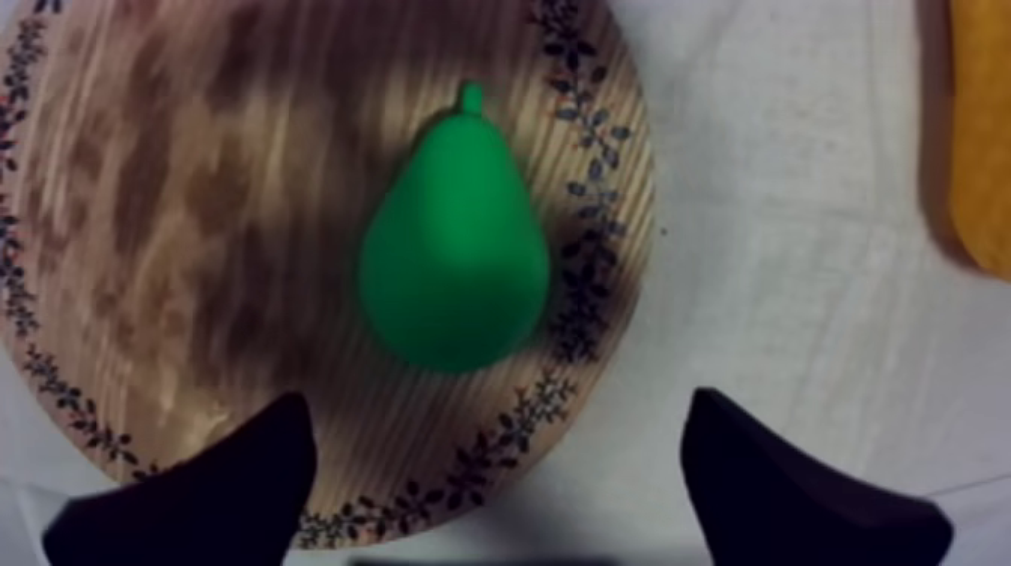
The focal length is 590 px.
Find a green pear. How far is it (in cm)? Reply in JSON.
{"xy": [455, 262], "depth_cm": 16.3}
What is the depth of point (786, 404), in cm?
25.7
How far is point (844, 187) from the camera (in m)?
0.234
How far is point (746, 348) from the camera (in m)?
0.246
